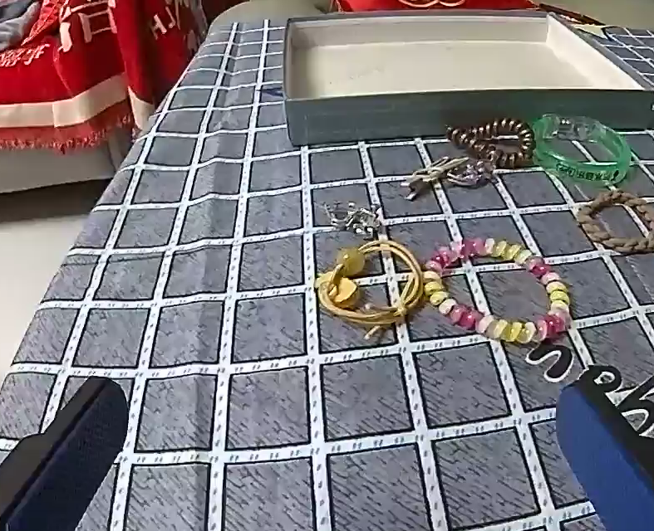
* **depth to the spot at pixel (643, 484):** 7 centimeters.
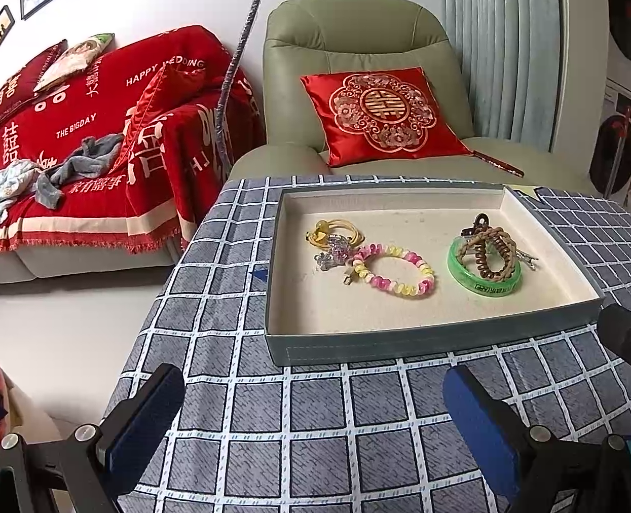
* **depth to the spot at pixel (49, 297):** 108 centimeters.
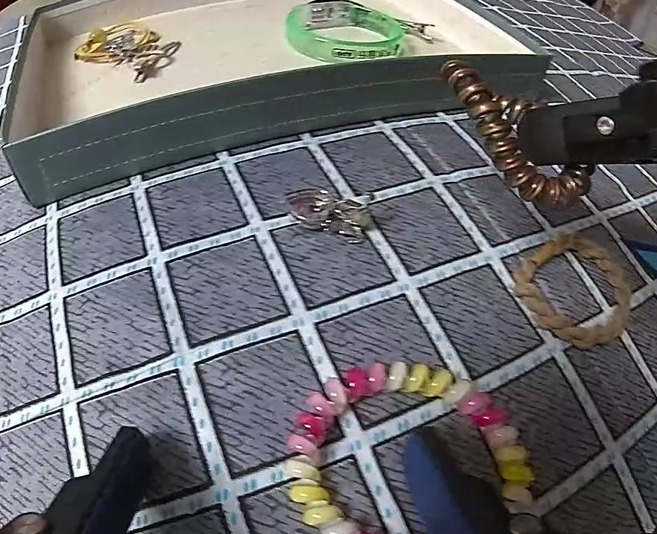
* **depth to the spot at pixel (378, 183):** 19 centimeters.
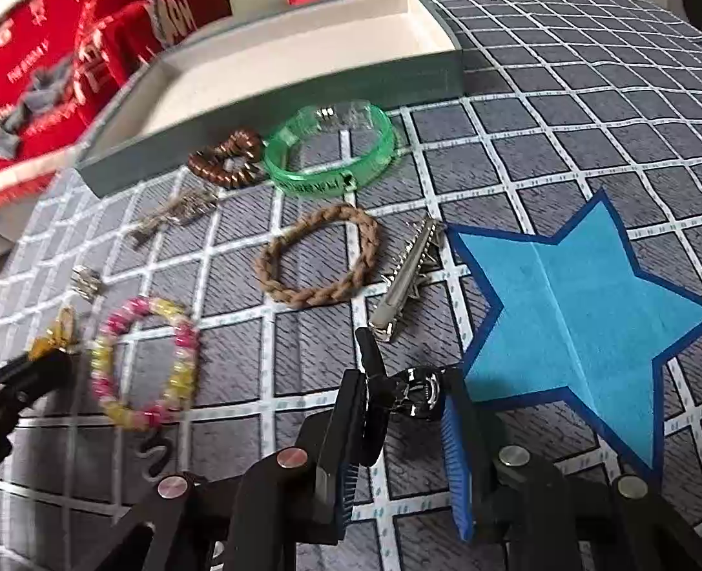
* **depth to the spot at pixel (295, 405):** 14 centimeters.
